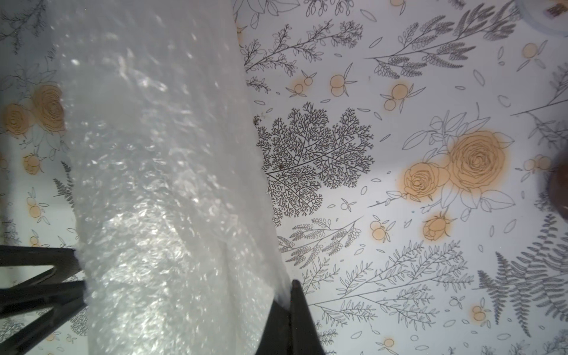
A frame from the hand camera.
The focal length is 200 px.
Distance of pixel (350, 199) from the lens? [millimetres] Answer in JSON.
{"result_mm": 167}
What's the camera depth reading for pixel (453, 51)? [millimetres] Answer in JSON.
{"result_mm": 146}
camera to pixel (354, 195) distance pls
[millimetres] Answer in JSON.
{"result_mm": 166}
